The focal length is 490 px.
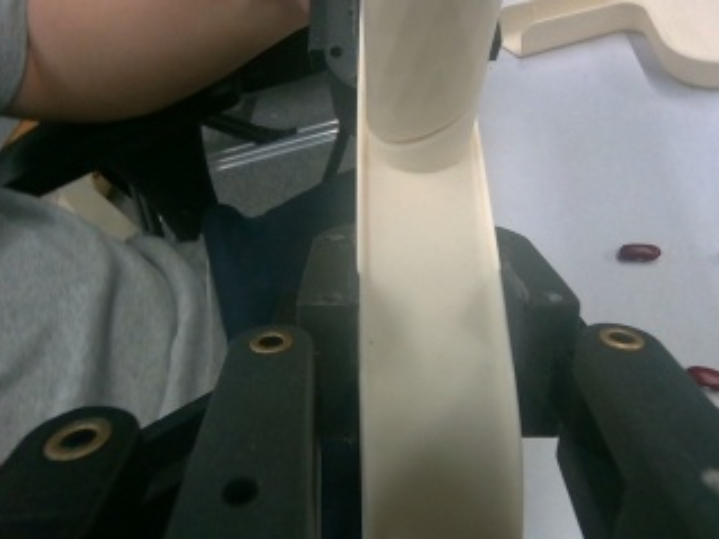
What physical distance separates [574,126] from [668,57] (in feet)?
0.194

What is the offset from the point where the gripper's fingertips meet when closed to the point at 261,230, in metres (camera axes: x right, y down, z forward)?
(-0.087, -0.036, 0.261)

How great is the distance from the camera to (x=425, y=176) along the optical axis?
0.095 meters

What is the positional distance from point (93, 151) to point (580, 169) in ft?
1.261

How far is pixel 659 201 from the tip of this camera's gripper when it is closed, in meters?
0.177

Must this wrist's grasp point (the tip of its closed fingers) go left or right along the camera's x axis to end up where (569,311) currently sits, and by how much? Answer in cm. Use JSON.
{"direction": "right", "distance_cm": 1.9}

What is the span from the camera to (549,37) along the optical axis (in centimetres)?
29.7

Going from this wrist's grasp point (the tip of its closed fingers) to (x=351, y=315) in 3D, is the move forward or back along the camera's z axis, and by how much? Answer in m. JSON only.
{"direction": "back", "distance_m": 0.032}

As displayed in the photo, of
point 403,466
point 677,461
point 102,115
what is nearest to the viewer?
point 677,461

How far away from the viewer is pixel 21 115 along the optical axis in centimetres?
37.5

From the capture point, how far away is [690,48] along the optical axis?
267 mm

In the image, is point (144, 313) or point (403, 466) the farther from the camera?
point (144, 313)

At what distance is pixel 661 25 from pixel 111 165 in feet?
1.427

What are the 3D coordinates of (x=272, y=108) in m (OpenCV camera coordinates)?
(-0.281, -0.527, 1.614)

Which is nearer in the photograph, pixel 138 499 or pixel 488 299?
pixel 138 499

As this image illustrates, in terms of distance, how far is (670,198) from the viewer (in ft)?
0.736

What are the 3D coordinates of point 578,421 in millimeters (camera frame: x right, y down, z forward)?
(32, 22, 70)

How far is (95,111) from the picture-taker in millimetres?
384

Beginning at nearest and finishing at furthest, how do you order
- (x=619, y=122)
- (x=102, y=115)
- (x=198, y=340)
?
(x=619, y=122) → (x=198, y=340) → (x=102, y=115)

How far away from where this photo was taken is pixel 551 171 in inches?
10.08

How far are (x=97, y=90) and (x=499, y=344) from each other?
1.264ft

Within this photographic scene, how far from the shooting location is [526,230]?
0.793ft

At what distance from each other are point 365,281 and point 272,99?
1.685m

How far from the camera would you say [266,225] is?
1.239 feet

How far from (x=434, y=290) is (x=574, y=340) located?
0.95 inches

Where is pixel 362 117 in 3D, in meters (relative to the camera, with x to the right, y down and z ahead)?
(0.001, -0.030, 0.098)

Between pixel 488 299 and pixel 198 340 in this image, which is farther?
pixel 198 340
